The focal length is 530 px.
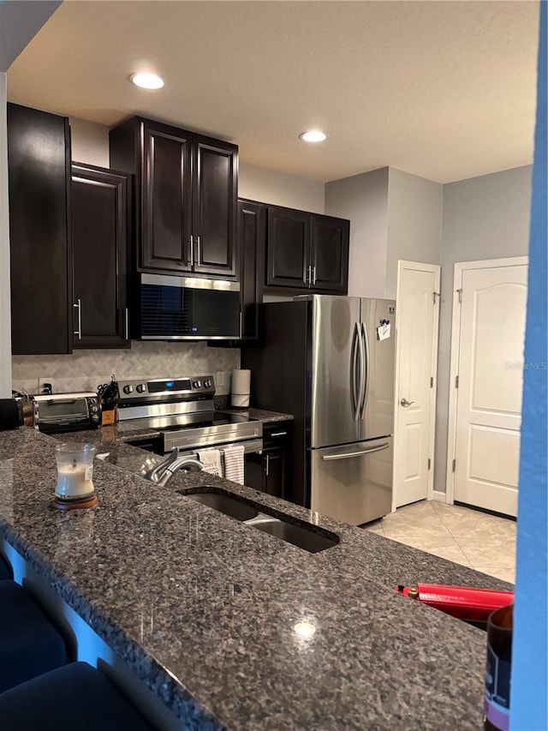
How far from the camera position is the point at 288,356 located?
371 centimetres

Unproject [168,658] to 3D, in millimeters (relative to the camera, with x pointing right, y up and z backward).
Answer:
(-128, -354, -641)

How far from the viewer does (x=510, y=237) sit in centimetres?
415

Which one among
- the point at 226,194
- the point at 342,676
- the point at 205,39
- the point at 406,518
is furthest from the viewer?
the point at 406,518

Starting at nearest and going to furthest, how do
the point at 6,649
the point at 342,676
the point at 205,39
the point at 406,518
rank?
the point at 342,676 → the point at 6,649 → the point at 205,39 → the point at 406,518

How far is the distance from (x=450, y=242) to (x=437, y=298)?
1.62ft

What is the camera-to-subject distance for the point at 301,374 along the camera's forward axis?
11.8ft

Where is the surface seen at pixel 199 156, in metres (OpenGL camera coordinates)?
(-0.47, 1.33, -3.37)

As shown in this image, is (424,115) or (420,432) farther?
(420,432)

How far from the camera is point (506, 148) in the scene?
3.69 metres

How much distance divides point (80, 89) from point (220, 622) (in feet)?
9.45

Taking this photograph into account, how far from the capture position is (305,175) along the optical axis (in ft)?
14.4

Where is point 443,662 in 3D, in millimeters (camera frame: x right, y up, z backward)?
(209, -366, -652)

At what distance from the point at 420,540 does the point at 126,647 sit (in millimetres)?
3459

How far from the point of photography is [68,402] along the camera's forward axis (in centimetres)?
293

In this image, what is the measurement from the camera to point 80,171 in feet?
9.58

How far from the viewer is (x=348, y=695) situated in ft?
1.91

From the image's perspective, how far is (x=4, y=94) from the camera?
88.0 inches

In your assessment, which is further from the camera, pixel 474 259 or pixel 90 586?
pixel 474 259

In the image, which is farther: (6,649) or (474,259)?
(474,259)

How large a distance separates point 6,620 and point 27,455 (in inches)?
20.6

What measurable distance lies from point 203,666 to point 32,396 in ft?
8.49

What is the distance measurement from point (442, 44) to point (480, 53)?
0.21 m
